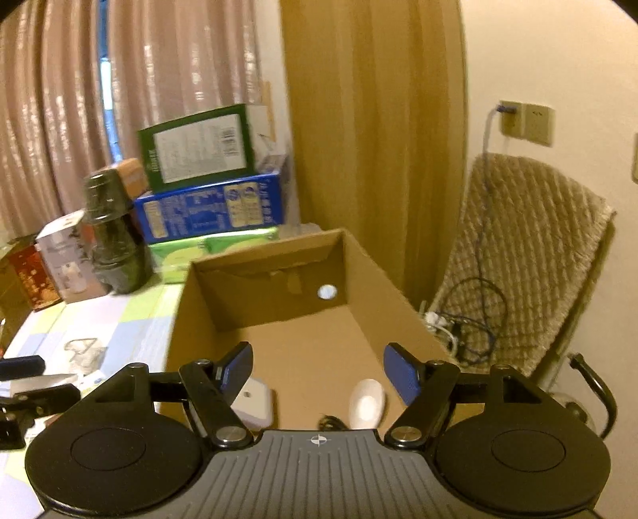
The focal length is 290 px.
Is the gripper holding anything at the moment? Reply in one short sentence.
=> No, the gripper isn't holding anything.
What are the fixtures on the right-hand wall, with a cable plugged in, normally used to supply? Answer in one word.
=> Electricity
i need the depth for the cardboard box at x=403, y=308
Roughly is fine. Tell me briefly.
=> 26 centimetres or so.
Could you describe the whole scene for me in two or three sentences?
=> An open brown cardboard box with a few small items inside sits in front of a black gripper. To the left, colourful packages are stacked by a table with a pastel checked cloth, with shiny pinkish curtains behind them. On the right, a chair with a textured beige cover stands against a pale wall, with a dark cable hanging down from a socket.
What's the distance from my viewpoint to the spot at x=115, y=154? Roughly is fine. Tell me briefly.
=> Roughly 117 centimetres from the viewpoint.
